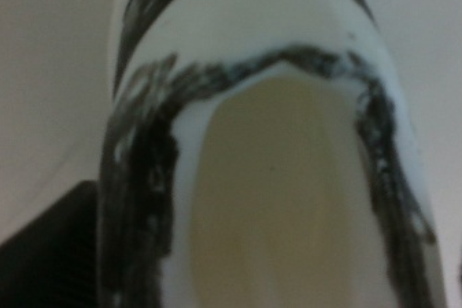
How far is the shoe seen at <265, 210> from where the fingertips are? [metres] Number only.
0.027
